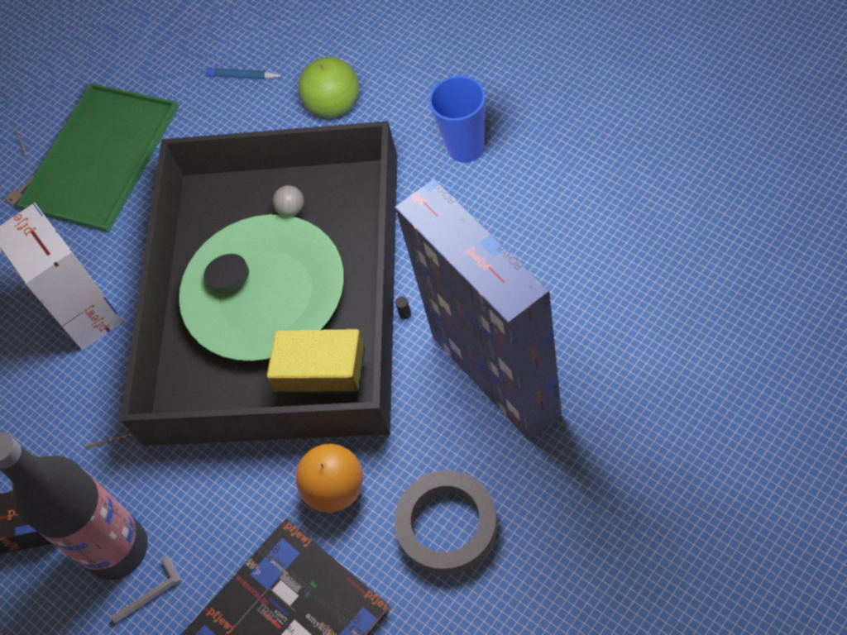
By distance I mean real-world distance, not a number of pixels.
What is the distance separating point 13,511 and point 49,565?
74mm

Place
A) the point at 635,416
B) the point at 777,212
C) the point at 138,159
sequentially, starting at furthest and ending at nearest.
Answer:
the point at 138,159 > the point at 777,212 > the point at 635,416

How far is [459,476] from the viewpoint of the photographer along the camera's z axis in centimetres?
132.3

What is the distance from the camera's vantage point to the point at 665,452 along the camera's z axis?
1328 mm

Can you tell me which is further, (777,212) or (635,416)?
(777,212)

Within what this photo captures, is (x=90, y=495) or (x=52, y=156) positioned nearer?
(x=90, y=495)

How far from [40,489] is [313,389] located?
0.337 m

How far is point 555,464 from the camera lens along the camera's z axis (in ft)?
4.395

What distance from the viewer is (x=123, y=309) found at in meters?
1.523

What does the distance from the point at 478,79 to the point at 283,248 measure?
1.183ft

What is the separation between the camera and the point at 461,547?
1283 millimetres

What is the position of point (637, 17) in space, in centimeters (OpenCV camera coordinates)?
(29.3, -41.1, 163.4)

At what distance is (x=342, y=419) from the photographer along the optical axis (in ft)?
4.429

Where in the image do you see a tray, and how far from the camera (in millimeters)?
(99, 156), 1647 millimeters

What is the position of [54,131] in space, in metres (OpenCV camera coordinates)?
(-0.523, -0.263, 1.685)

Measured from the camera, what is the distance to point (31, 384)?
4.882ft

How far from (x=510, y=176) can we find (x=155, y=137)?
49.5 centimetres

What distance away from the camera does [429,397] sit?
1.402m

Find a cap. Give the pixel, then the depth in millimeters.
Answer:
(226, 273), 1489 millimeters
